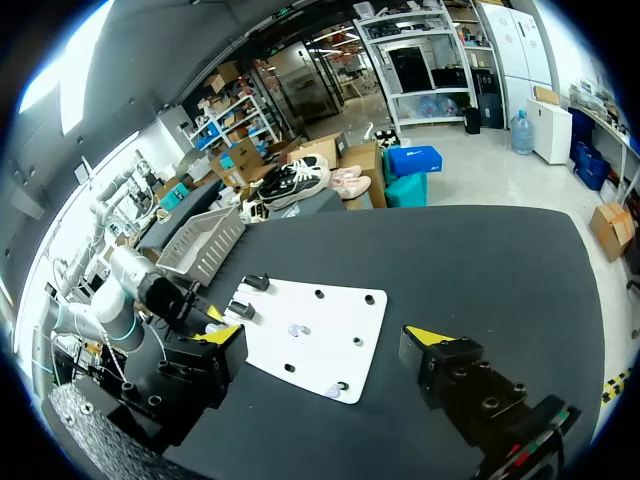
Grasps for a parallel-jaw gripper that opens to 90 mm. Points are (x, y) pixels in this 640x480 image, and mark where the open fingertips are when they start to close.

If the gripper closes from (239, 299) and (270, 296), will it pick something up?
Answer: No

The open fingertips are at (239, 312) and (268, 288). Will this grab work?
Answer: No

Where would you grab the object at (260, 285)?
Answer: [[245, 288], [276, 284]]

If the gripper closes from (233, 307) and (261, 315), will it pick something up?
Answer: Yes

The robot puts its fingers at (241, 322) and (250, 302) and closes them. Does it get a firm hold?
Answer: Yes

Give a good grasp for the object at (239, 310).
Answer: [[236, 326], [251, 297]]

